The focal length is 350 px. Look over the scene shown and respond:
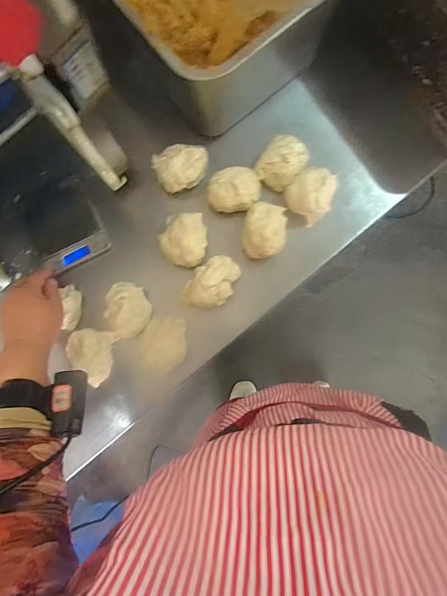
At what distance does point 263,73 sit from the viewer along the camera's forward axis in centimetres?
49.7

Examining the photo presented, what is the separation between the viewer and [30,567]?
21.7 centimetres

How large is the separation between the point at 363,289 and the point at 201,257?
0.952m

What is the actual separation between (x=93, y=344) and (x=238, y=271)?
0.224m

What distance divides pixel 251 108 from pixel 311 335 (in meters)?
0.860

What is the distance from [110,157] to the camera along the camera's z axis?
0.464 meters

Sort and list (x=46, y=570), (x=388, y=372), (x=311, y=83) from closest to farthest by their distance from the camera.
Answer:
(x=46, y=570), (x=311, y=83), (x=388, y=372)

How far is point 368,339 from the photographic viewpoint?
1.256 metres

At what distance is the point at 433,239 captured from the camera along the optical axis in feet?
4.230

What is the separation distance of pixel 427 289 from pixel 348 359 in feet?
1.283

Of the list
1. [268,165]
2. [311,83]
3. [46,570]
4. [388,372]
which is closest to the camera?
[46,570]

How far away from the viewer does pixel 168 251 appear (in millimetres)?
489

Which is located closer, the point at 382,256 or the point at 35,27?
the point at 35,27

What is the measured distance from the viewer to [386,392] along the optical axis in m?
1.208

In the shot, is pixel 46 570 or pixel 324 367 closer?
pixel 46 570

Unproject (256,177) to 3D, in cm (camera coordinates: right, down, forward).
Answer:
(4.5, -17.1, 51.1)

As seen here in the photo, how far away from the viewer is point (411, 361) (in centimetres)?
124.9

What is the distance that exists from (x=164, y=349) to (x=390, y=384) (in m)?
1.025

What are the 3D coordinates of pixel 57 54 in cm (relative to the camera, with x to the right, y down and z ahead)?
(-13.8, -20.0, 29.2)

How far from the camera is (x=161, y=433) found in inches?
44.09

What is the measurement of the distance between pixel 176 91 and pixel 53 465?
20.86 inches

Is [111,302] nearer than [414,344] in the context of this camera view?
Yes

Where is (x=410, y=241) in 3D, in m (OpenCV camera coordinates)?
(0.667, -0.197, 1.291)
